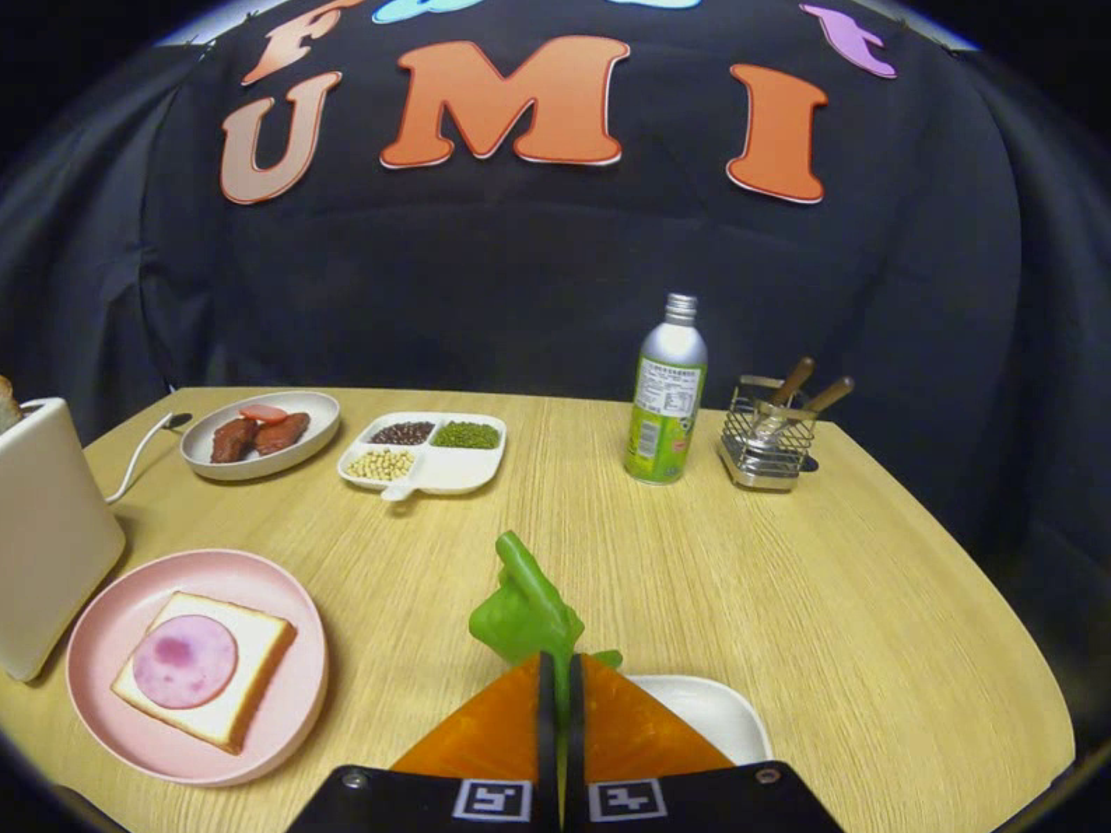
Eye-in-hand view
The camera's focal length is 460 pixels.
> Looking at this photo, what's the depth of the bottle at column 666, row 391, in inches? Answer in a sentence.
From the lens, the bottle at column 666, row 391 is about 16.3 in away.
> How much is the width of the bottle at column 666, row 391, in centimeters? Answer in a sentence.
The bottle at column 666, row 391 is roughly 6.5 cm across.
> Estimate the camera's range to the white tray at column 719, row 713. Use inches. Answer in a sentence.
The z-distance from the camera to the white tray at column 719, row 713 is 8.2 in.
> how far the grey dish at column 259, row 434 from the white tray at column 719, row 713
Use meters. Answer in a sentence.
Going straight from the grey dish at column 259, row 434 to the white tray at column 719, row 713 covers 0.566 m.
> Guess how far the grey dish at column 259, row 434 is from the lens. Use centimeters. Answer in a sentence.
Relative to the camera, the grey dish at column 259, row 434 sits at a depth of 47.1 cm.
